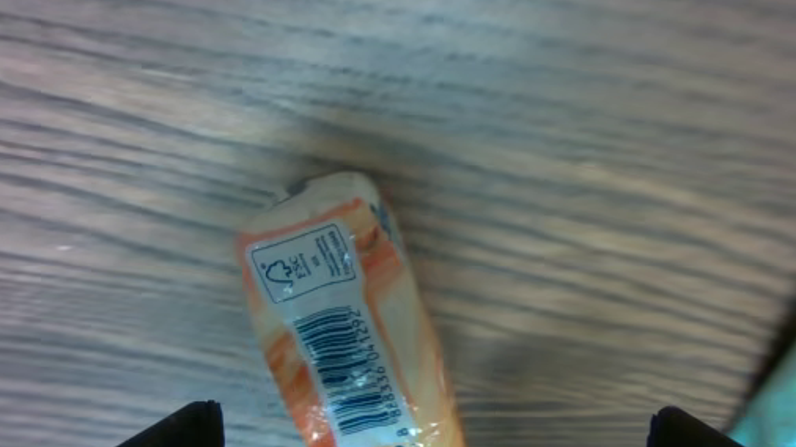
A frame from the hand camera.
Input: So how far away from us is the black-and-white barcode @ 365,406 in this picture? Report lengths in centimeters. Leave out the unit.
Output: 10.4
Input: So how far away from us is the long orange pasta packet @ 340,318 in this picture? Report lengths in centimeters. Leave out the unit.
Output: 10.3
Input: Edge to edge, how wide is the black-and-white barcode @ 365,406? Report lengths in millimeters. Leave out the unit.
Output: 14
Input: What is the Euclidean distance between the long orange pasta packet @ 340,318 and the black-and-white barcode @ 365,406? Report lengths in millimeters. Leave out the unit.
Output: 19
